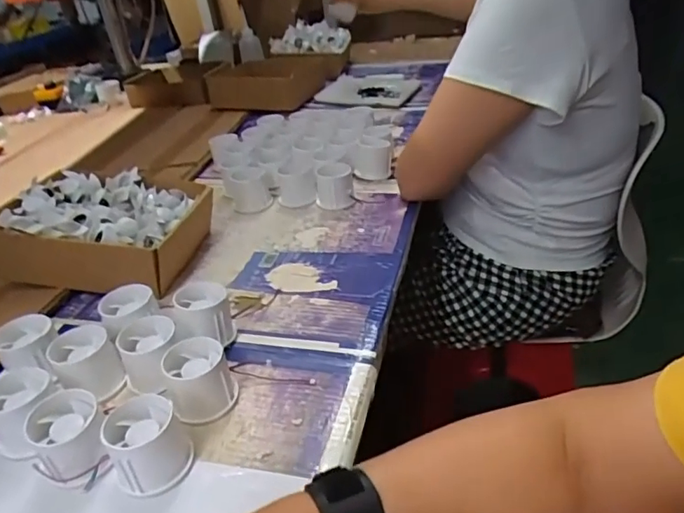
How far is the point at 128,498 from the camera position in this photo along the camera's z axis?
38.4 centimetres

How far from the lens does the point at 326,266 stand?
622 mm

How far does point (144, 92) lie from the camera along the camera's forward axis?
4.024 feet

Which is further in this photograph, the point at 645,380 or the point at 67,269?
the point at 67,269

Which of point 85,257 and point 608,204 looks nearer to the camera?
point 85,257

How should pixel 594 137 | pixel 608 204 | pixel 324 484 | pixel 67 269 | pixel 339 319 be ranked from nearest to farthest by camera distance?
1. pixel 324 484
2. pixel 339 319
3. pixel 67 269
4. pixel 594 137
5. pixel 608 204

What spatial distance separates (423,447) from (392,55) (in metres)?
1.521

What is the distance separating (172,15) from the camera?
187.0cm

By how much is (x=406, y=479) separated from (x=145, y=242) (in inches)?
17.73

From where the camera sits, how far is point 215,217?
2.547 ft

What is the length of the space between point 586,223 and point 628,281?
0.190 meters

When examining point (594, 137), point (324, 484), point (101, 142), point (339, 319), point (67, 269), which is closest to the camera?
point (324, 484)

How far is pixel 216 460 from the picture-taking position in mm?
407

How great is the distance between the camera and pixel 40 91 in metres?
1.357

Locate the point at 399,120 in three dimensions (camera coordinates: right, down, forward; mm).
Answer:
(114, -272, 1042)

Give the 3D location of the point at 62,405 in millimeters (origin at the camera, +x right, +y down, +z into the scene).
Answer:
(-219, 117, 409)

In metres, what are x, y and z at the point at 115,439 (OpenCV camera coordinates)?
(-0.168, 0.136, 0.388)

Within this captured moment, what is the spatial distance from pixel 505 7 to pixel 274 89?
0.591 metres

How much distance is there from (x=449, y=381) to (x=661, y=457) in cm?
64.3

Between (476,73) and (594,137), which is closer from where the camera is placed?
(476,73)

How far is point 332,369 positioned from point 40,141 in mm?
1016

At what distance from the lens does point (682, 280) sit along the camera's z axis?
153.0 centimetres

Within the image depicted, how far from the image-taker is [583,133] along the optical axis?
2.111 feet
